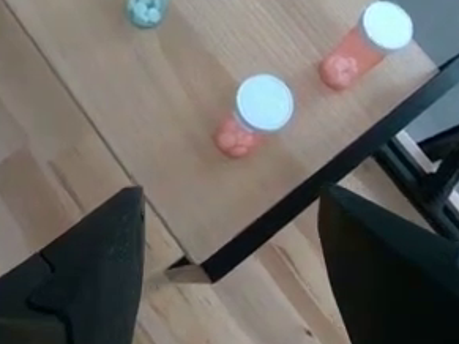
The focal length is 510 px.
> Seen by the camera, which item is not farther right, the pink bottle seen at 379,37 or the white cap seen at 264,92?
the white cap
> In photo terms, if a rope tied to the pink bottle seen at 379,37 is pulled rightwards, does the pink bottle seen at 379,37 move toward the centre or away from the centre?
away from the centre
